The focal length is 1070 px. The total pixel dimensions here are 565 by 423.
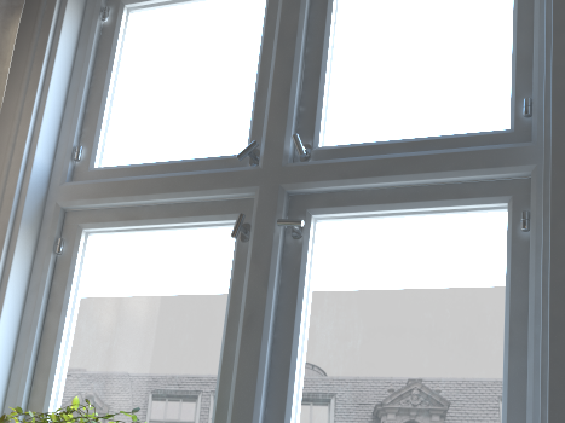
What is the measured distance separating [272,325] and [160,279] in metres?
0.30

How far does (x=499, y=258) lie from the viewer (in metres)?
1.87

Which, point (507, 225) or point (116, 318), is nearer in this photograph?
point (507, 225)

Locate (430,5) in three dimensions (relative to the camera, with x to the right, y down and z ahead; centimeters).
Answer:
(29, -41, 214)

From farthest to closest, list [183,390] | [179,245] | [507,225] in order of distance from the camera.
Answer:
[179,245], [183,390], [507,225]

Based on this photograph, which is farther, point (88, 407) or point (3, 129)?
point (3, 129)

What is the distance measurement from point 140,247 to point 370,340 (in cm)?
55

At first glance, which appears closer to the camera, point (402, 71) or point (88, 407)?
point (88, 407)

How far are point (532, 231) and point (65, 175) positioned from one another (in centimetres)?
100

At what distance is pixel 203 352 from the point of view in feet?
6.66

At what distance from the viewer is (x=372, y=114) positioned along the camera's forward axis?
2.09 meters

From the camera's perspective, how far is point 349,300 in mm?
1954

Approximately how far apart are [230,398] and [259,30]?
808mm

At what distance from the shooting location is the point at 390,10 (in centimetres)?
217

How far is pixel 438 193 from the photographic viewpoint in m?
1.94

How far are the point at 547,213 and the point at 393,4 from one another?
63cm

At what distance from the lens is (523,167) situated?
187 cm

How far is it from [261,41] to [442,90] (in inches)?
16.3

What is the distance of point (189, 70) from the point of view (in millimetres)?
2319

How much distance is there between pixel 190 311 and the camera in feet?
6.82

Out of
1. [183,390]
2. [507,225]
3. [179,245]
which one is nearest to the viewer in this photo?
[507,225]

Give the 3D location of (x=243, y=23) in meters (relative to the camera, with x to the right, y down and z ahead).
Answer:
(-0.08, -0.41, 2.31)

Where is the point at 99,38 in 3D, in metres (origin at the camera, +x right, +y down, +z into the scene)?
(-0.42, -0.40, 2.43)
